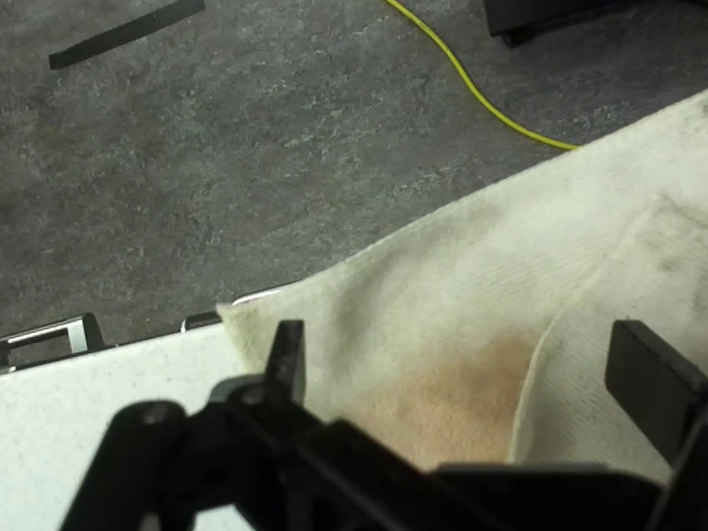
Along the viewing direction, how far away is the spot at column 443, row 421?
=> 217 mm
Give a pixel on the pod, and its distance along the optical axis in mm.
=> No pod in this image
How far is the towel at column 451, row 296 from where the picture was taken?
=> 215 mm
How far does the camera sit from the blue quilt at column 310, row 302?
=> Not visible
Check which of the spot at column 627, row 206 and the spot at column 362, row 159 is farther from the camera.
=> The spot at column 362, row 159
